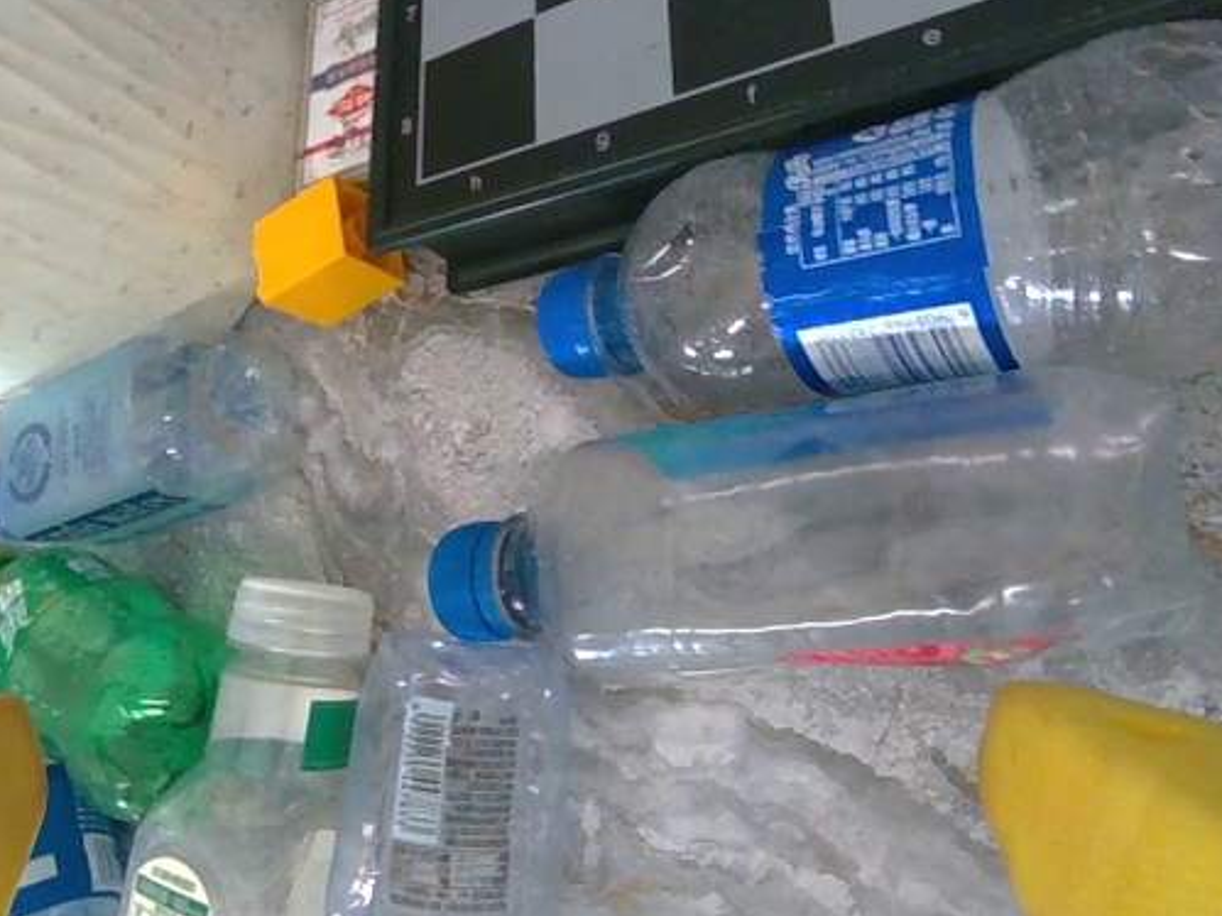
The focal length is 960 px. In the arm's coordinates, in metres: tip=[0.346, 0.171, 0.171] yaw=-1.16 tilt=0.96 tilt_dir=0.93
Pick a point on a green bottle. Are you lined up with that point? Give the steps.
Green bottle: pixel (116, 674)
Spot straight below the gripper: (908, 722)
Gap right in the picture ≈ -0.212 m
Gap up in the picture ≈ 0.017 m
Picture right, in the arm's axes = (cos(yaw), sin(yaw)) = (cos(-1.16), sin(-1.16)) = (0.399, -0.917)
Picture up, in the arm's axes = (-sin(yaw), cos(yaw)) = (0.917, 0.399)
Move = gap right × picture right + gap up × picture up = -0.212 × (0.399, -0.917) + 0.017 × (0.917, 0.399) = (-0.069, 0.201) m
Goal = tip + move = (0.346, 0.171) + (-0.069, 0.201) = (0.277, 0.372) m
Distance to move = √((-0.069)² + 0.201²) = 0.213 m
Lined up (within 0.02 m)? 0.213 ≥ 0.02, so no
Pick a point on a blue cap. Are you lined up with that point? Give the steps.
Blue cap: pixel (464, 596)
Spot straight below the gripper: (908, 722)
Gap right in the picture ≈ -0.089 m
Gap up in the picture ≈ 0.031 m
Picture right, in the arm's axes = (cos(yaw), sin(yaw)) = (cos(-1.16), sin(-1.16)) = (0.399, -0.917)
Picture up, in the arm's axes = (-sin(yaw), cos(yaw)) = (0.917, 0.399)
Move = gap right × picture right + gap up × picture up = -0.089 × (0.399, -0.917) + 0.031 × (0.917, 0.399) = (-0.007, 0.094) m
Goal = tip + move = (0.346, 0.171) + (-0.007, 0.094) = (0.339, 0.265) m
Distance to move = √((-0.007)² + 0.094²) = 0.094 m
Lined up (within 0.02 m)? 0.094 ≥ 0.02, so no
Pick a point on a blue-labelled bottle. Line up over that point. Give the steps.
Blue-labelled bottle: pixel (165, 429)
Spot straight below the gripper: (908, 722)
Gap right in the picture ≈ -0.196 m
Gap up in the picture ≈ 0.090 m
Picture right, in the arm's axes = (cos(yaw), sin(yaw)) = (cos(-1.16), sin(-1.16)) = (0.399, -0.917)
Picture up, in the arm's axes = (-sin(yaw), cos(yaw)) = (0.917, 0.399)
Move = gap right × picture right + gap up × picture up = -0.196 × (0.399, -0.917) + 0.090 × (0.917, 0.399) = (0.004, 0.216) m
Goal = tip + move = (0.346, 0.171) + (0.004, 0.216) = (0.350, 0.387) m
Distance to move = √(0.004² + 0.216²) = 0.216 m
Lined up before the move (within 0.02 m)? 0.216 ≥ 0.02, so no
